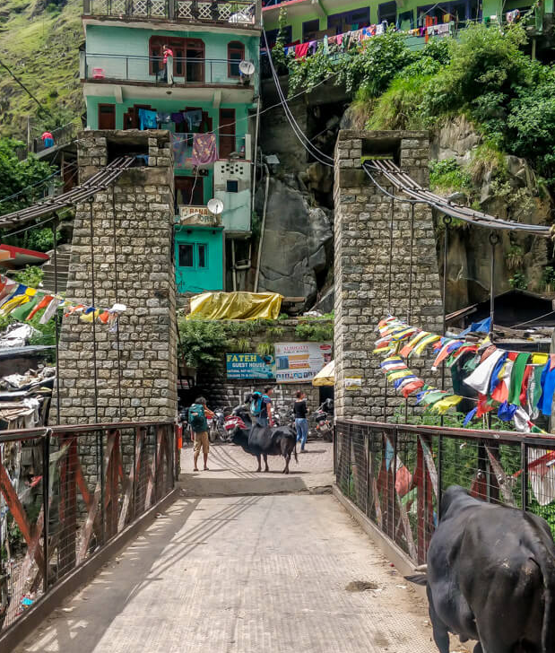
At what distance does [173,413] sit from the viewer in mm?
14493

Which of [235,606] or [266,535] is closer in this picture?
[235,606]

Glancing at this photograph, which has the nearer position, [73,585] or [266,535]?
[73,585]

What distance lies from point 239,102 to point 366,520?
27467mm

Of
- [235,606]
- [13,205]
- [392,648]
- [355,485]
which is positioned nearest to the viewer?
[392,648]

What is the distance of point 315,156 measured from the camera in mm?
33509

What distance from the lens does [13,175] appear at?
3630 centimetres

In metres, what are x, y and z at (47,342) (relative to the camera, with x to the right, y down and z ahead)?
(-6.38, 0.44, 21.31)

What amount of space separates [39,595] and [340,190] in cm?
1053

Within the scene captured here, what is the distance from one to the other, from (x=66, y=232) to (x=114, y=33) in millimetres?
8548

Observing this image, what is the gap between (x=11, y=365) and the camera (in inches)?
778

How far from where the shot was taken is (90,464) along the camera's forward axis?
7049 mm

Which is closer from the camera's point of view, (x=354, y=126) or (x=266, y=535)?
(x=266, y=535)

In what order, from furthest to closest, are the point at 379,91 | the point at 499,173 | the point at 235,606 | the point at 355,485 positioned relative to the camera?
the point at 379,91, the point at 499,173, the point at 355,485, the point at 235,606

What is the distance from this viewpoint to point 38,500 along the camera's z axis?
210 inches

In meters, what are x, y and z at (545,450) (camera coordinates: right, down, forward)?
(1.17, 0.54, 3.30)

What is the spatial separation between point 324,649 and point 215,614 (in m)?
1.00

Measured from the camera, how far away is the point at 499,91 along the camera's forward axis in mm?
26410

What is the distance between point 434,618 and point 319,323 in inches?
846

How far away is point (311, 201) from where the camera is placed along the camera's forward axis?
33247 millimetres

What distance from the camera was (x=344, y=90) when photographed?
33.2 meters

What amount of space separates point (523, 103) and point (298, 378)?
11.9 m

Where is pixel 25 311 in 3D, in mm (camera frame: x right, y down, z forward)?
(-3460, -199, 10599)
